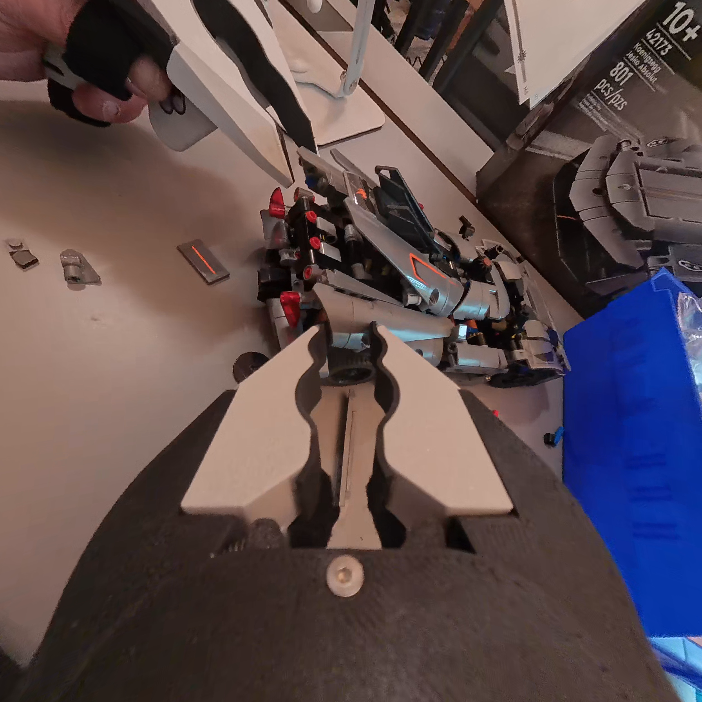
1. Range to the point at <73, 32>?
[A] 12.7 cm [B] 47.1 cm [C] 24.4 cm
A
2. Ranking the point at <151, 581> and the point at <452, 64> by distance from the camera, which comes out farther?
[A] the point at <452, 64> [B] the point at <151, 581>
A
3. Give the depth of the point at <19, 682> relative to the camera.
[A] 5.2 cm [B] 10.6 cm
B
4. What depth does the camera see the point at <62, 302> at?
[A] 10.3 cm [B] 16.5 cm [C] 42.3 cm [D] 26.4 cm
B
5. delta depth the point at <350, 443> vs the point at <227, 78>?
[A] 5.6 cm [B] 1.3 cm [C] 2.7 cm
A
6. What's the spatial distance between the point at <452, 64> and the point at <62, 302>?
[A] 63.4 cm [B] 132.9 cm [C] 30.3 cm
B
